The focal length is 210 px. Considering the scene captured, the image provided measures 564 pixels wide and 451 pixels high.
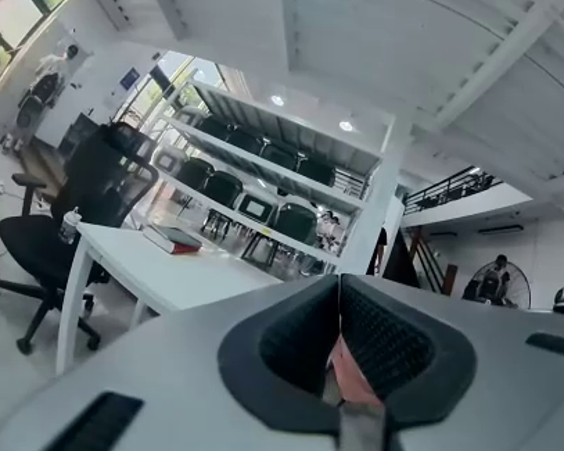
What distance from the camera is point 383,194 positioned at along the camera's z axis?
1914mm

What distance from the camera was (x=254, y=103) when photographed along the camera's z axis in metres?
1.656

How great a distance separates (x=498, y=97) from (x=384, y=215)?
180.1 cm

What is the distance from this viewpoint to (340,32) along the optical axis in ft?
4.927

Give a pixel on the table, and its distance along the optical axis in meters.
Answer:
(196, 272), 0.933 meters

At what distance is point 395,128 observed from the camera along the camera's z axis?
194.9cm

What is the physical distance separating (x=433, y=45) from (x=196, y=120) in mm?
2384

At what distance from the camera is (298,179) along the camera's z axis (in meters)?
1.550

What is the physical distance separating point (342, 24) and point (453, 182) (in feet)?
18.257

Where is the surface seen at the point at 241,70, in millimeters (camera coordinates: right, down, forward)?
(-667, -2057, 2431)

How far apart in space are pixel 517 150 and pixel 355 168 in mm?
2351

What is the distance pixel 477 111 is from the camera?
145.6 centimetres

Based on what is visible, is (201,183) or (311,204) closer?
(201,183)

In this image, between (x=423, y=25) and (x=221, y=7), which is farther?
(x=221, y=7)

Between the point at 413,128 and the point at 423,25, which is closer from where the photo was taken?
the point at 423,25

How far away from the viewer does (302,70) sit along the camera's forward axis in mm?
2214

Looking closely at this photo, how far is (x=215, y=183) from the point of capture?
1.790m

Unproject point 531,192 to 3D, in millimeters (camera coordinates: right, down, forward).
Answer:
(3669, -236, 1757)
